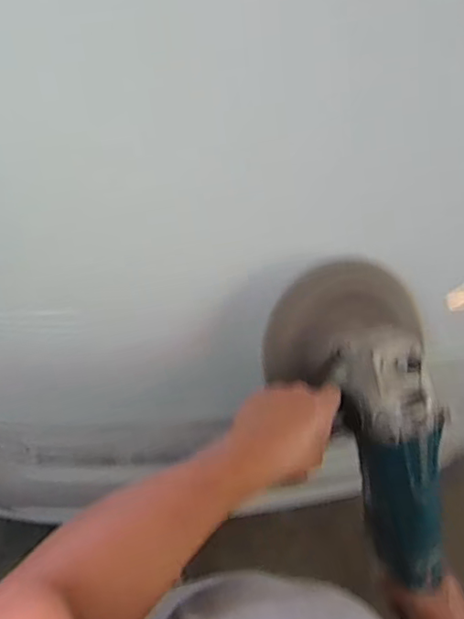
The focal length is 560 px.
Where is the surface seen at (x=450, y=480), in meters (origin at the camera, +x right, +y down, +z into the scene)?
(0.573, 0.447, 1.481)

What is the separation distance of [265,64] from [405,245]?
865 millimetres

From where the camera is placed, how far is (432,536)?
2.115ft

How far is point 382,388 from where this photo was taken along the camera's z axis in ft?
1.976

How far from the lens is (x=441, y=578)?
65.6 cm

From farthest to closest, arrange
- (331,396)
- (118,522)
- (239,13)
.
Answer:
(239,13) → (331,396) → (118,522)

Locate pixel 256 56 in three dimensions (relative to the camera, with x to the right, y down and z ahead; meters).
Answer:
(0.039, -0.399, 0.893)

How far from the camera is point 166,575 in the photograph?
42.5cm

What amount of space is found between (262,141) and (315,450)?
564 mm

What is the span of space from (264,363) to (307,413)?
0.129 metres

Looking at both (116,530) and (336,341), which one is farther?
(336,341)

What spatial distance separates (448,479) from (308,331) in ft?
3.398

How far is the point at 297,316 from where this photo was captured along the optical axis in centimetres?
66.5

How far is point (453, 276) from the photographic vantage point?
5.302 ft

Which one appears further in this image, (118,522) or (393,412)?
(393,412)

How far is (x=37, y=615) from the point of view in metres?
0.329

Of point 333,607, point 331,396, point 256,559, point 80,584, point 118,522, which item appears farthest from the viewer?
point 256,559

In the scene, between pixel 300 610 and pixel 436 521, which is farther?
pixel 436 521

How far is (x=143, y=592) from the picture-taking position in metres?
0.407

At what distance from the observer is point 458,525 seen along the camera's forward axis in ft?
4.835

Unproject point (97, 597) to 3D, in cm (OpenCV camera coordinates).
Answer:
(-9.2, 19.7, 38.3)

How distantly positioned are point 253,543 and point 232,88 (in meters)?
1.017

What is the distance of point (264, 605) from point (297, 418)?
0.161 meters
